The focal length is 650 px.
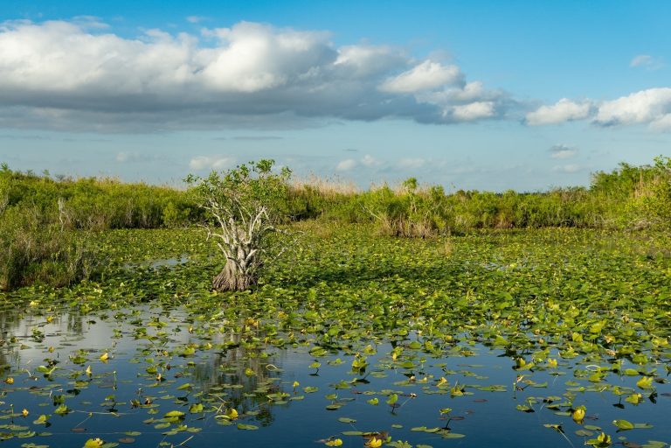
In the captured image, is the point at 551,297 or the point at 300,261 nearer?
the point at 551,297

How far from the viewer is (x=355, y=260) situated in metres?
16.9

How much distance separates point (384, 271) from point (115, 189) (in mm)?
22192

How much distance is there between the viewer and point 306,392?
6.64 m

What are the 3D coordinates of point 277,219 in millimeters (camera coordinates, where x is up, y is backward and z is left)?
(110, -14797, 1328)

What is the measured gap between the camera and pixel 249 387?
22.2 feet

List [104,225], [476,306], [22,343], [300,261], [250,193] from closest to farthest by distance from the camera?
[22,343] → [476,306] → [250,193] → [300,261] → [104,225]

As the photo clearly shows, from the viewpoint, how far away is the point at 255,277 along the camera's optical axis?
43.8 ft

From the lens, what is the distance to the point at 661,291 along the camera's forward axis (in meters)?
12.1

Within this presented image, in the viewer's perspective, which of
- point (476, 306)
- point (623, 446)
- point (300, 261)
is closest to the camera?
point (623, 446)

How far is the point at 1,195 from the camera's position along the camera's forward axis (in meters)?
26.1

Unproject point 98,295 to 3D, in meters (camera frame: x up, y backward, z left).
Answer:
(-1.34, -12.15, 4.45)

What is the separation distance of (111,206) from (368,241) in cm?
1217

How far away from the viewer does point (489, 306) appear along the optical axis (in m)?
10.7

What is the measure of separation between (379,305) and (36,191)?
81.6 feet

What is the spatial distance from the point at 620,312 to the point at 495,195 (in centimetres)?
2055

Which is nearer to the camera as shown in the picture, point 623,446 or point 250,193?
point 623,446

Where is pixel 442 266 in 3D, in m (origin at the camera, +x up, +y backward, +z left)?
(-1.03, -15.76, -2.60)

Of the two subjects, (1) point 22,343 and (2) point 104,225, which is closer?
(1) point 22,343

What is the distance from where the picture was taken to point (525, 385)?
6.86 m

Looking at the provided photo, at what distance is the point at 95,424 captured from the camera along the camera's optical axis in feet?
18.9

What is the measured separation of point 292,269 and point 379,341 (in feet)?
22.2

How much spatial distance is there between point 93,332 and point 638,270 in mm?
11835
